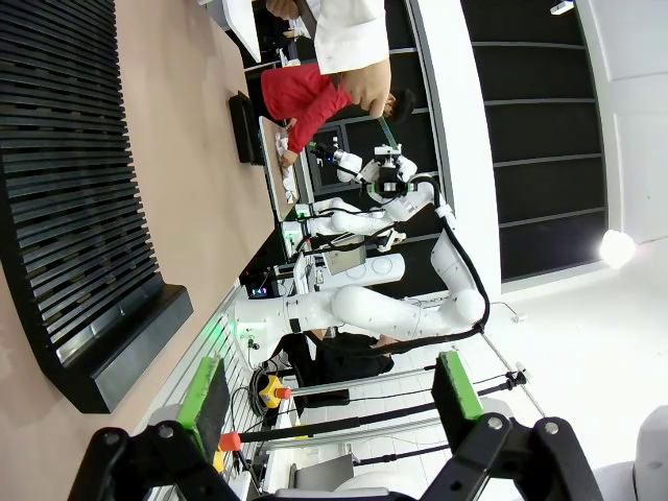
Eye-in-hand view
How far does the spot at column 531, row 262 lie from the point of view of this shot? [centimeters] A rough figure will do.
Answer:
I'd say 529 cm.
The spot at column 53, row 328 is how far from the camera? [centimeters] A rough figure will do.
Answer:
Estimated at 19 cm.
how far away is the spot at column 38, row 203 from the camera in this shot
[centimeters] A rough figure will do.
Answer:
I'd estimate 19 cm.
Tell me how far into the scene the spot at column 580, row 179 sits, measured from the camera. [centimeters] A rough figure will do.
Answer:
It's about 484 cm away.
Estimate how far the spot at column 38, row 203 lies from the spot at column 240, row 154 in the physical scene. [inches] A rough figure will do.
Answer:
The distance is about 28 in.
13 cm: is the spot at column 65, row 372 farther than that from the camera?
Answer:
yes
